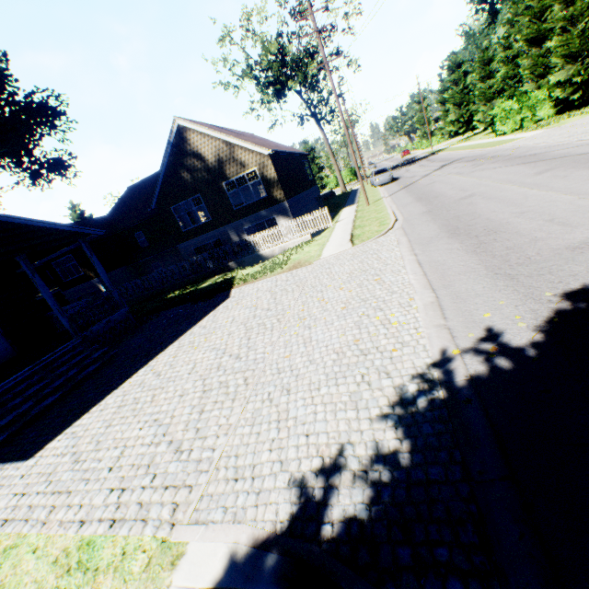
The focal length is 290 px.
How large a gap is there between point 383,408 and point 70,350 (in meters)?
11.9

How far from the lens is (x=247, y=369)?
6.30 metres

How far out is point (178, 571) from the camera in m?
2.94

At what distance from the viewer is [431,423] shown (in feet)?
11.3

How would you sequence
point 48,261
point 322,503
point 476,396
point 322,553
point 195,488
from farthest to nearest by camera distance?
point 48,261
point 195,488
point 476,396
point 322,503
point 322,553

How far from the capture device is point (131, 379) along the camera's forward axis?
8281 mm

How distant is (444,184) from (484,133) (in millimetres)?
35146

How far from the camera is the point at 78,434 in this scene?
256 inches

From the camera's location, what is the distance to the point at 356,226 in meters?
15.4

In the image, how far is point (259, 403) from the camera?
5031mm

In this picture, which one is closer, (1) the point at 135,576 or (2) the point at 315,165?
(1) the point at 135,576

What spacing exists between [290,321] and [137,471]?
14.4 ft

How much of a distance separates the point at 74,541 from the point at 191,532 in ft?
6.54

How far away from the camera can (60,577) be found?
11.5ft

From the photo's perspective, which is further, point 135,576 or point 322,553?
point 135,576

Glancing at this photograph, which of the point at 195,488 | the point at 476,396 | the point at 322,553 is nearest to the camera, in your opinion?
the point at 322,553

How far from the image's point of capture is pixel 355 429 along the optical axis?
3732 millimetres

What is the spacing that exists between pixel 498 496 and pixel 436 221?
10.2 m

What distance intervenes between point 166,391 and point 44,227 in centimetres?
906

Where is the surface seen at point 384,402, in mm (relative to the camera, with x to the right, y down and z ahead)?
(1209, 1457, 3967)

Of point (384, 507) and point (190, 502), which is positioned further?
point (190, 502)

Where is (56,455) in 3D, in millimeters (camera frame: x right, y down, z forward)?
(-4907, 3312, 6074)

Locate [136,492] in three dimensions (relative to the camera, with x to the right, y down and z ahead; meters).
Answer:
(-2.28, 2.86, 4.25)
